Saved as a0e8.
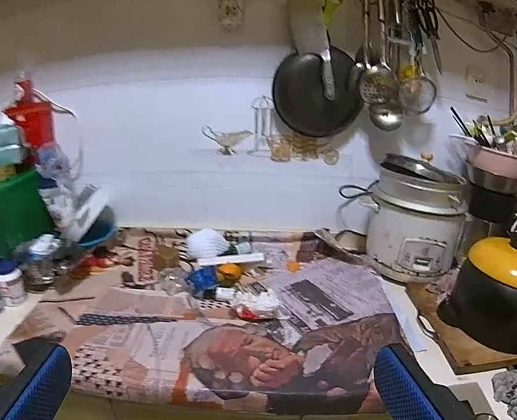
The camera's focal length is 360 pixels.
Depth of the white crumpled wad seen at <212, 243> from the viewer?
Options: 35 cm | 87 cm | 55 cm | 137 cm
87 cm
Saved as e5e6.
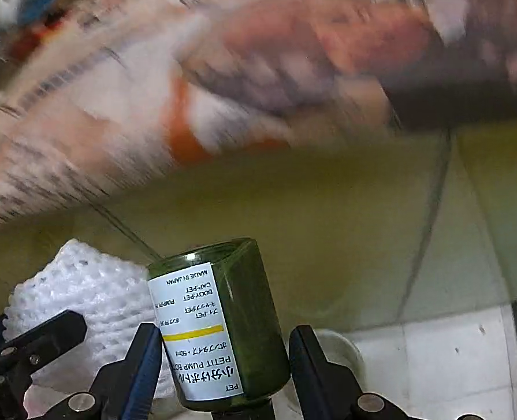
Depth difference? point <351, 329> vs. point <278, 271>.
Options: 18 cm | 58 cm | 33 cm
33 cm
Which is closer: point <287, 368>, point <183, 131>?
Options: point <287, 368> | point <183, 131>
point <287, 368>
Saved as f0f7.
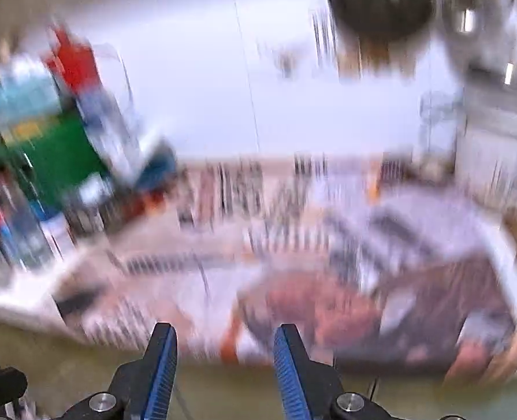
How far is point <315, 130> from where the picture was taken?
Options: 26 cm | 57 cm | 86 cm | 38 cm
86 cm
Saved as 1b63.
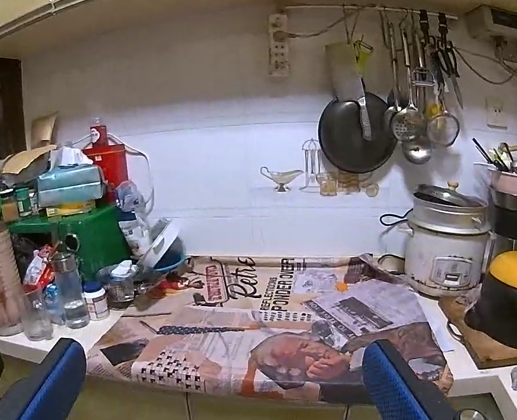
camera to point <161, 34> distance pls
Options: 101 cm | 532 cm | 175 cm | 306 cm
101 cm
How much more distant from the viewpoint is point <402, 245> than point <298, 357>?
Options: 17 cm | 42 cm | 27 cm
42 cm
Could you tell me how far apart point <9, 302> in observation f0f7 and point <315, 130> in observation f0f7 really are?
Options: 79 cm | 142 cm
79 cm
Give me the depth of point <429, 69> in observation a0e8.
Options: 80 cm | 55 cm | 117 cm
80 cm
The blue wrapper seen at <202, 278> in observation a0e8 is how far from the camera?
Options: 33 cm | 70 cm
70 cm
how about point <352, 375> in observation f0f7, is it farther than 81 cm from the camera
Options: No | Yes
No
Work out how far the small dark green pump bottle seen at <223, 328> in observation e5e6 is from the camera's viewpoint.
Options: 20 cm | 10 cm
10 cm
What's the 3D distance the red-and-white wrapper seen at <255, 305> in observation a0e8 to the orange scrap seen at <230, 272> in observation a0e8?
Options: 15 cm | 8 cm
15 cm
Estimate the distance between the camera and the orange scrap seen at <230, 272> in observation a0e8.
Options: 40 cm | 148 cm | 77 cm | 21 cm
77 cm
